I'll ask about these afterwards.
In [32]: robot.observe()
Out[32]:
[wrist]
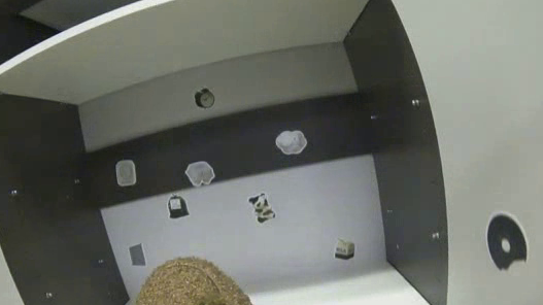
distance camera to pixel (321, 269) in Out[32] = 54.4 cm
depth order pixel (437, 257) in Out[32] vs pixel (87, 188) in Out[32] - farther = Pixel (87, 188) in Out[32]
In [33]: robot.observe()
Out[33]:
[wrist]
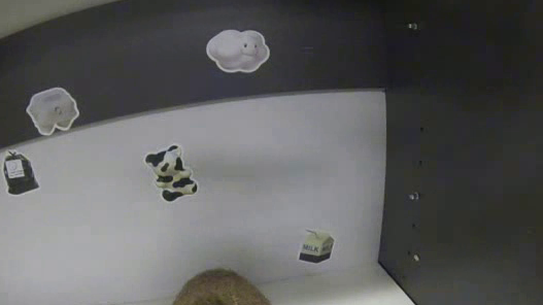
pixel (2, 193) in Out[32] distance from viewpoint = 31.9 cm
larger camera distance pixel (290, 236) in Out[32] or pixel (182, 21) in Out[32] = Pixel (290, 236) in Out[32]
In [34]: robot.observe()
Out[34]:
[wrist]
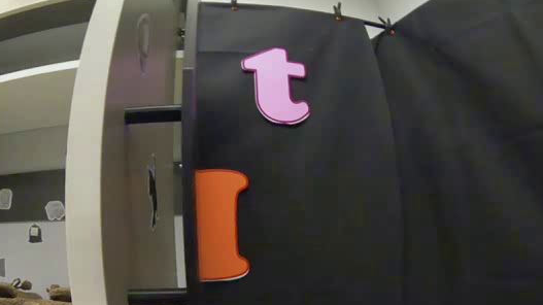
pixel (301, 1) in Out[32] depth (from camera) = 38.5 cm
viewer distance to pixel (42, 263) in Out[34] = 53.1 cm
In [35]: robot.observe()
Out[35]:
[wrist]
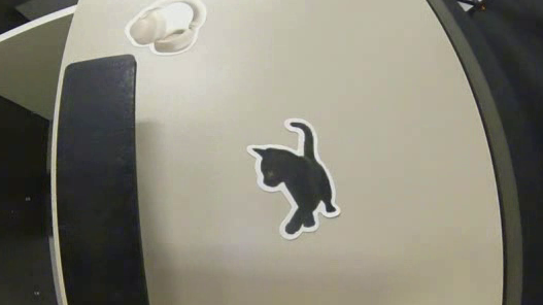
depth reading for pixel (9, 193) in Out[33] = 23.8 cm
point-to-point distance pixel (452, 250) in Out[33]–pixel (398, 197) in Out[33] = 9.1 cm
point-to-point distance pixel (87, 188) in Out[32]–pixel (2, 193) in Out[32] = 21.1 cm
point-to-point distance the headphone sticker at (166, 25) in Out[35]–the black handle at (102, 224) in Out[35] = 13.5 cm
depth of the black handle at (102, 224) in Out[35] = 10.1 cm
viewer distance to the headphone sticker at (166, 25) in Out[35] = 17.4 cm
